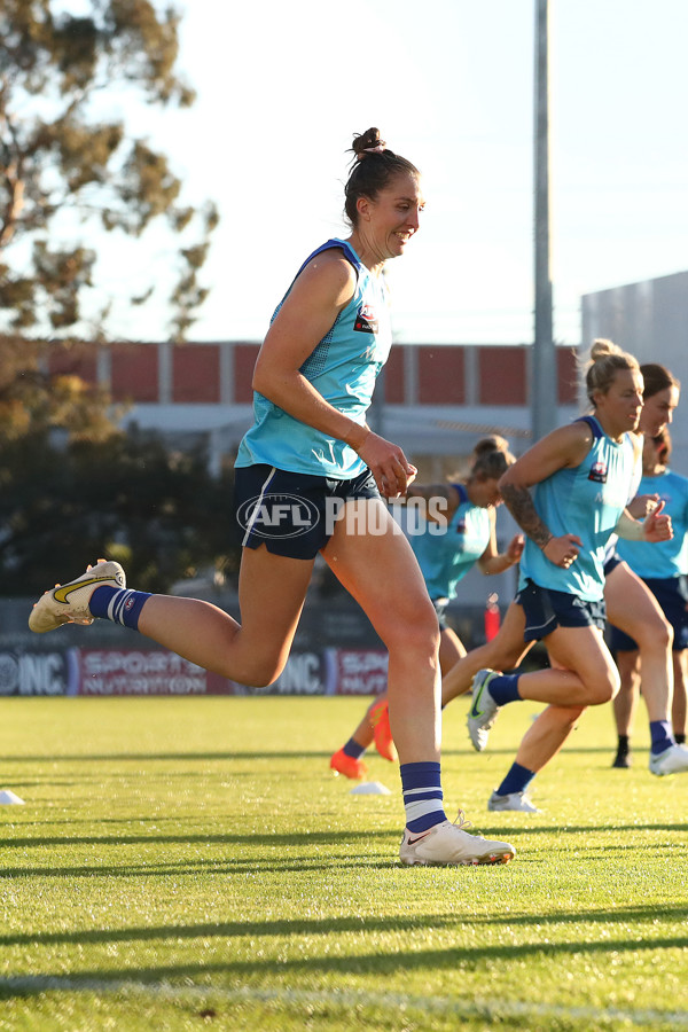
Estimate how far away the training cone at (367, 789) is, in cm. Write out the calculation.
Edges: (349, 791), (391, 792)
Physical span ≈ 19.6 cm
Apparent span = sqrt((391 - 349)^2 + (792 - 791)^2) = 42 px
Focal length ≈ 3060 px
Distance from the camera = focal length * physical span / apparent span = 3060 * 19.6 / 42 = 1428.0 cm
